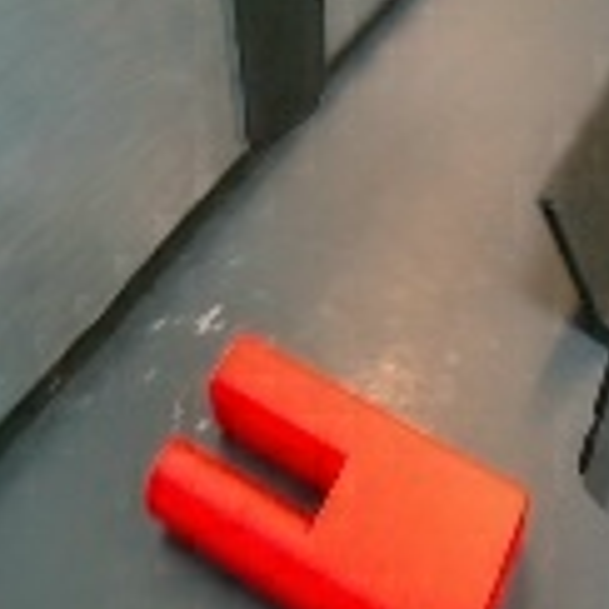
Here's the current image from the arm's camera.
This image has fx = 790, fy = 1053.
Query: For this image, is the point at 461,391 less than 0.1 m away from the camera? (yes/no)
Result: no
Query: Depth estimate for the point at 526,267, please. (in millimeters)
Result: Estimated at 288 mm.
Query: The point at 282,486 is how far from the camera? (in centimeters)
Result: Roughly 24.6 cm.
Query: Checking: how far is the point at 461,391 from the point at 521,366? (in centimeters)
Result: Best guess: 2.3 cm.
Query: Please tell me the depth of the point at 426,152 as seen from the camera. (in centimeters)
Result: That's 32.9 cm.
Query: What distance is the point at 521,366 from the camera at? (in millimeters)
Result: Depth: 263 mm.
